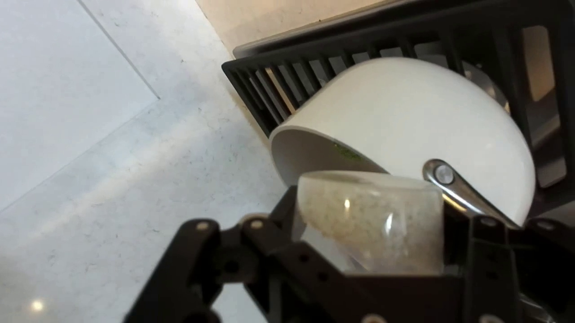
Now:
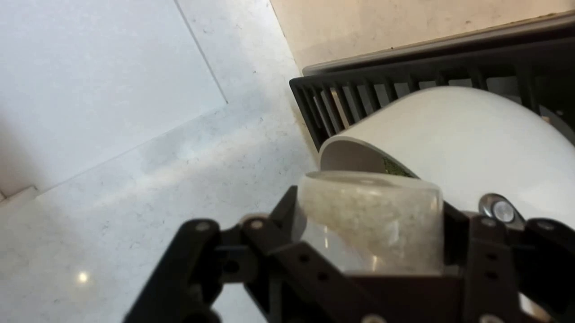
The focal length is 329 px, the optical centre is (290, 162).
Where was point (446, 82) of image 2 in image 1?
[378, 53]
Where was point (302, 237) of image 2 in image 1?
moved
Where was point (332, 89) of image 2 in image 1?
[267, 69]
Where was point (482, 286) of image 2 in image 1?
on the gripper
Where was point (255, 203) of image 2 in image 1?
[210, 195]
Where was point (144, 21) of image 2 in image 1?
[41, 22]
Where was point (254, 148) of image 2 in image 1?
[198, 140]
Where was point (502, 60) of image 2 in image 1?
[426, 27]
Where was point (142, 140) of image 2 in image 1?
[72, 155]
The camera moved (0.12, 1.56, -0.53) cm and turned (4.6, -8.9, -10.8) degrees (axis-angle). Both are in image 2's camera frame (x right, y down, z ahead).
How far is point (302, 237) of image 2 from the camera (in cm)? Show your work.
In image 1: it moved, so can't triangulate
Estimated depth ≈ 13.4 cm
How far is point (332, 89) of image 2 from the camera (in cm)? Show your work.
In image 1: (267, 69)
Lens distortion: small
Corrected for the turn = (267, 69) rotated by (-4.6, 8.9, 10.8) degrees = (333, 99)
Parallax in y = 99 - 89 = 10 px
Pixels from centre = 99 - 162 = -63 px
Depth = (focal length · move down - pixels from centre · move ahead) / parallax = (329 · 1.56 - (-63) · (-0.53)) / 10 = (513.24 - 33.39) / 10 = 479.85 / 10 = 48.0 cm
